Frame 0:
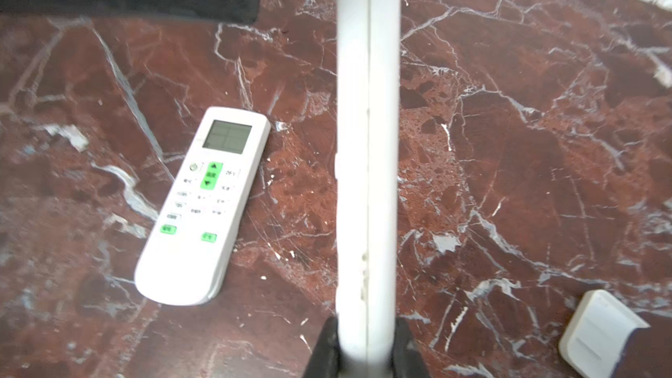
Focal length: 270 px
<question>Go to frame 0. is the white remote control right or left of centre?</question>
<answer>Left</answer>
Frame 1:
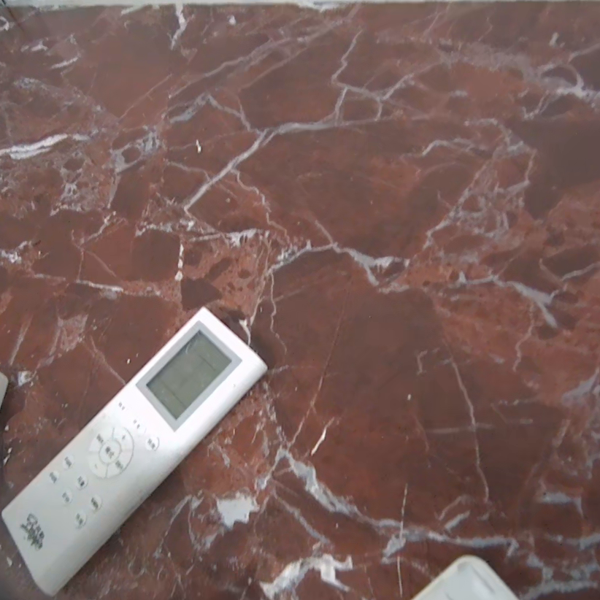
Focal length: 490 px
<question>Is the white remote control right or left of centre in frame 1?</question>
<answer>Left</answer>
